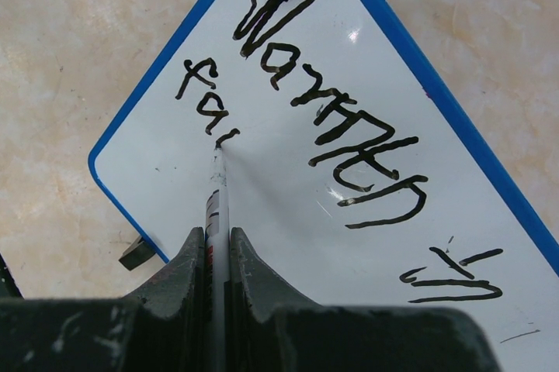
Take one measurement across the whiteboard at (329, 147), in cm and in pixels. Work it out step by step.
Real size ≈ 19.0 cm
Endpoints: (137, 86), (535, 214)
Size in the image = √((535 - 137)² + (214 - 86)²) = 418 px
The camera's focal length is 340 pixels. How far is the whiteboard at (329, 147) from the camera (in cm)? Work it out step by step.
Distance = focal length · real size / size in the image = 340 · 19.0 / 418 = 15.5 cm
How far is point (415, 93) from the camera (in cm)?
12.6
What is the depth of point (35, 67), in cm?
26.5
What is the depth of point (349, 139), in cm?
14.6
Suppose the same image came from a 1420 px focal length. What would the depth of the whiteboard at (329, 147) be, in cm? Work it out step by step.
Distance = focal length · real size / size in the image = 1420 · 19.0 / 418 = 64.5 cm
